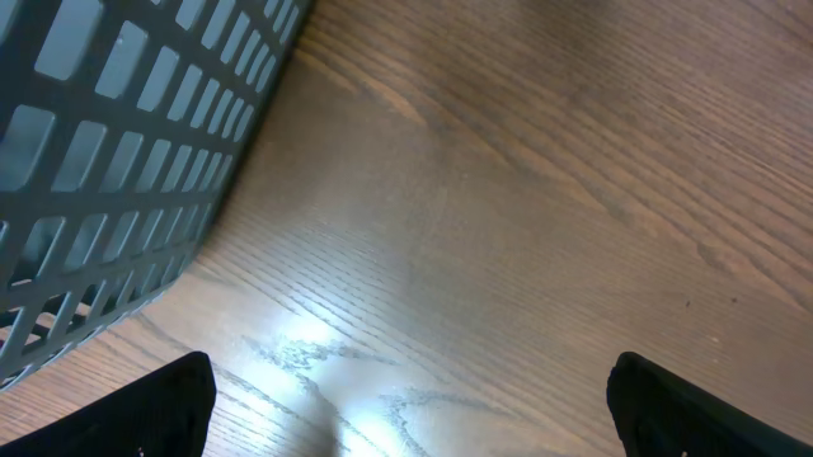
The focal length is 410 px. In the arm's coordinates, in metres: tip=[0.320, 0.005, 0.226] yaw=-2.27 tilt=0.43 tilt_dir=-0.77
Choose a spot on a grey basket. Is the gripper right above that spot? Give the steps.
Grey basket: pixel (140, 76)
Going straight down, the gripper lands at: (397, 262)
Gap right in the image ≈ -0.097 m
Gap up in the image ≈ 0.087 m
Image right, in the arm's axes = (cos(yaw), sin(yaw)) = (cos(-2.27), sin(-2.27)) = (-0.644, -0.765)
Image up, in the arm's axes = (-sin(yaw), cos(yaw)) = (0.765, -0.644)
Move = gap right · image right + gap up · image up = -0.097 · (-0.644, -0.765) + 0.087 · (0.765, -0.644) = (0.129, 0.018) m
Target = tip + move = (0.320, 0.005) + (0.129, 0.018) = (0.449, 0.023) m
Length of the move = √(0.129² + 0.018²) = 0.130 m
Lined up (within 0.02 m)? 0.130 ≥ 0.02, so no
